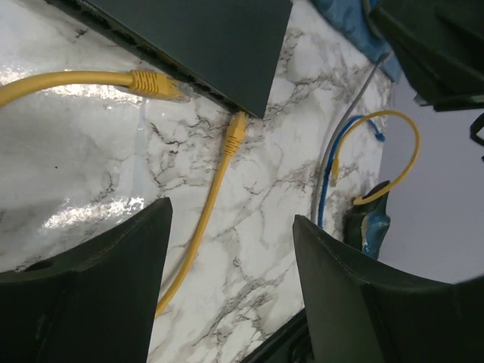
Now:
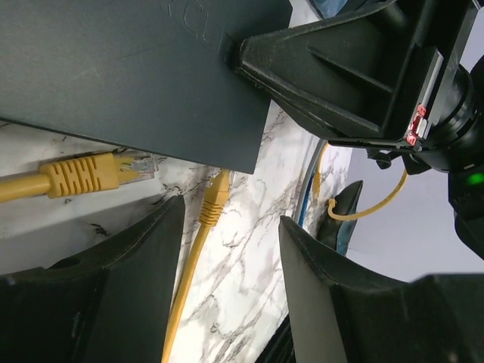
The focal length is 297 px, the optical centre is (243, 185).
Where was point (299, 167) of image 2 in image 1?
[317, 149]
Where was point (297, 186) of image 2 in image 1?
[316, 167]
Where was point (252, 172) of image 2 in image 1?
[263, 119]
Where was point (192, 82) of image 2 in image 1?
[215, 34]
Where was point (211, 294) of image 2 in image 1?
[233, 227]
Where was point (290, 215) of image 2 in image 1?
[309, 195]
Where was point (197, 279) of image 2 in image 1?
[222, 205]
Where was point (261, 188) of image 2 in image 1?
[278, 152]
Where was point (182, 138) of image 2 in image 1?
[208, 68]
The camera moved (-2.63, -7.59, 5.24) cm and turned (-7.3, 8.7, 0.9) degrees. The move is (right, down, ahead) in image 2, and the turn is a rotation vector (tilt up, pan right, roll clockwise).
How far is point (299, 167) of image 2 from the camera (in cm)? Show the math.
Same point in image 1: (317, 149)
Lens distortion: small
Corrected for the turn = (317, 149) rotated by (7.3, -8.7, -0.9) degrees = (271, 110)
Disparity in y = 110 - 167 = -57 px
Pixels from centre = 110 - 185 = -75 px
Depth = (focal length * move down - pixels from centre * move ahead) / disparity = (297 * (-7.59) - (-75) * 5.24) / (-57) = (-2254.23 - (-393)) / (-57) = -1861.23 / (-57) = 32.7 cm
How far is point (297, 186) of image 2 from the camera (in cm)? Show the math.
Same point in image 1: (316, 167)
Lens distortion: small
Corrected for the turn = (316, 167) rotated by (7.3, -8.7, -0.9) degrees = (270, 129)
Disparity in y = 129 - 186 = -57 px
Pixels from centre = 129 - 185 = -56 px
Depth = (focal length * move down - pixels from centre * move ahead) / disparity = (297 * (-7.59) - (-56) * 5.24) / (-57) = (-2254.23 - (-293.44)) / (-57) = -1960.79 / (-57) = 34.4 cm
